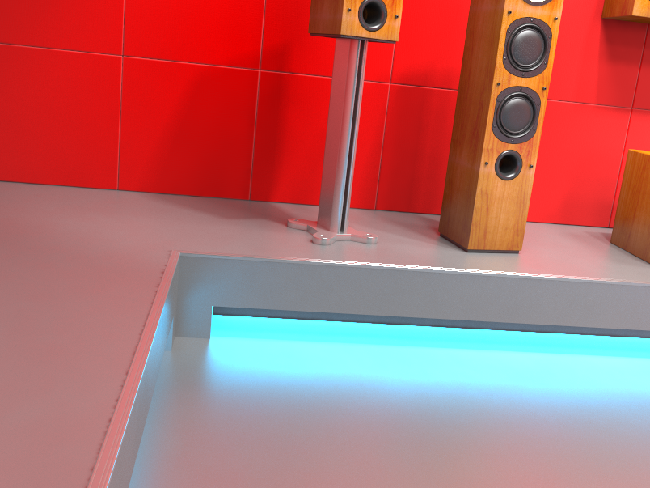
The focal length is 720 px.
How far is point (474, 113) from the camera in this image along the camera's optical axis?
91.1 inches

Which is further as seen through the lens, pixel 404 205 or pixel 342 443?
pixel 404 205

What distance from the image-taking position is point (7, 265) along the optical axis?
1.77 meters

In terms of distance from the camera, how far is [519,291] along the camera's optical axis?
2.16 m

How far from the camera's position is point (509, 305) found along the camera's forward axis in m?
2.17

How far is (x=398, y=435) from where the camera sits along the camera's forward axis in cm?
166

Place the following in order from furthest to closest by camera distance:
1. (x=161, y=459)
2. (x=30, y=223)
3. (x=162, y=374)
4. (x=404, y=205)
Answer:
(x=404, y=205) > (x=30, y=223) > (x=162, y=374) > (x=161, y=459)

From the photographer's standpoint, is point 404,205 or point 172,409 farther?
point 404,205

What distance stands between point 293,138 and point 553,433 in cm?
149

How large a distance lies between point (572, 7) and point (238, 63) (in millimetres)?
1305

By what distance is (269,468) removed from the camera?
4.85 feet

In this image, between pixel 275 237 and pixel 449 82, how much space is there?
997 mm

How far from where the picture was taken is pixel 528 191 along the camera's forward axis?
92.3 inches

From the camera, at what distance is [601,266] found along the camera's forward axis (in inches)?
92.5

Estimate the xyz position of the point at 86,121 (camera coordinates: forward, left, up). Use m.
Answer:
(2.65, 0.88, 0.45)

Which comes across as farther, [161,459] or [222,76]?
[222,76]

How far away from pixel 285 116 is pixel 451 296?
102 centimetres

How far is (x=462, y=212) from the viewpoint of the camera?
2.38m

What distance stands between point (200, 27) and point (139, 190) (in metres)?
0.65

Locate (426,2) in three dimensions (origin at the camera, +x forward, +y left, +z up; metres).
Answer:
(2.67, -0.38, 0.91)

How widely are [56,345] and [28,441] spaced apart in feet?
1.12

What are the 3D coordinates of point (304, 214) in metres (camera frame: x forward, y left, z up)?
(2.65, 0.08, 0.11)

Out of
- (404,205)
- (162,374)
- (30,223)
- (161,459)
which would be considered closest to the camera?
(161,459)
